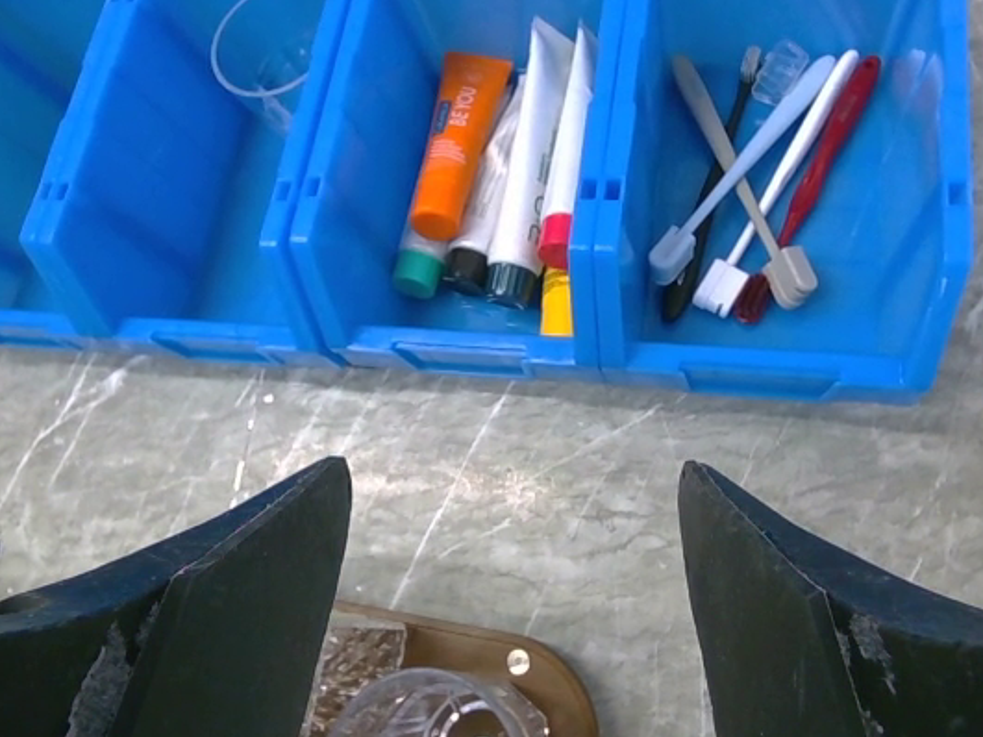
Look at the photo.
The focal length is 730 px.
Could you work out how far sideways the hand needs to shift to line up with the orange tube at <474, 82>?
Roughly 3.7 centimetres left for the orange tube at <474, 82>.

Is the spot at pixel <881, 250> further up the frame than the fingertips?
Yes.

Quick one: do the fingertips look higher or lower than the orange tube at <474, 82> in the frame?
The fingertips are lower in the frame.

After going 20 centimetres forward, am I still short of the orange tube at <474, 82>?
Yes

